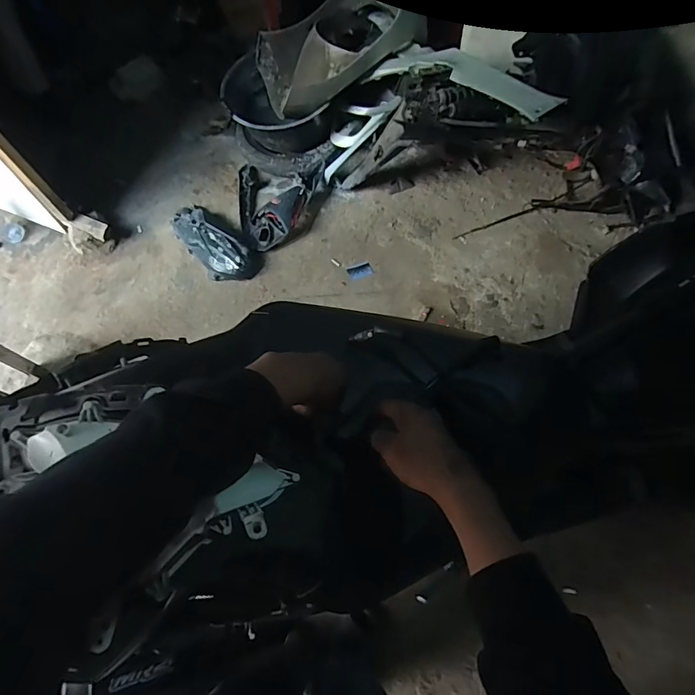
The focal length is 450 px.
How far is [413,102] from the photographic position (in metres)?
1.34

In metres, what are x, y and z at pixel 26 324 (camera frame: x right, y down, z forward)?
(-1.166, -0.082, 1.621)

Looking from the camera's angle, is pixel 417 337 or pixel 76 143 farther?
pixel 76 143

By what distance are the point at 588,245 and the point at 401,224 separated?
65.9 centimetres

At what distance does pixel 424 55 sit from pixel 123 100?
1.34 m

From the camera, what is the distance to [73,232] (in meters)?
1.66

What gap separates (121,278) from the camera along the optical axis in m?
1.67

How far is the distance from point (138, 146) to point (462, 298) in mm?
1497

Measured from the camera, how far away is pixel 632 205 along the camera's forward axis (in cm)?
149.5

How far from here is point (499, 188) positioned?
1.67 meters

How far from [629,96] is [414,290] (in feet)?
2.61

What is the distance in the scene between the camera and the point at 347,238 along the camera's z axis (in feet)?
5.45

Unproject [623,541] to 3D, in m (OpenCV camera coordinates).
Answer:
(0.759, 0.535, 1.228)

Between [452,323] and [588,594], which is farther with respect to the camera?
[452,323]

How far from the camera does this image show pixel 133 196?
1.80 metres

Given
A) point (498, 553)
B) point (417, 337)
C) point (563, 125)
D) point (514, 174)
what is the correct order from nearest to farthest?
1. point (498, 553)
2. point (417, 337)
3. point (563, 125)
4. point (514, 174)

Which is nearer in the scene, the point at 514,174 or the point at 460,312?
the point at 460,312

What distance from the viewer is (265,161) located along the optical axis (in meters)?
1.77

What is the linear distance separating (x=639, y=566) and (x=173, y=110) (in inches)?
94.05

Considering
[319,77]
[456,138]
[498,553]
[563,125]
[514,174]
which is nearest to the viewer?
[498,553]

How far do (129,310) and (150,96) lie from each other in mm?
1059

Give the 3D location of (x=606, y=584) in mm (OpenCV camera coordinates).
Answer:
(708, 649, 1219)

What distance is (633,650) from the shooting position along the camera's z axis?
45.71 inches
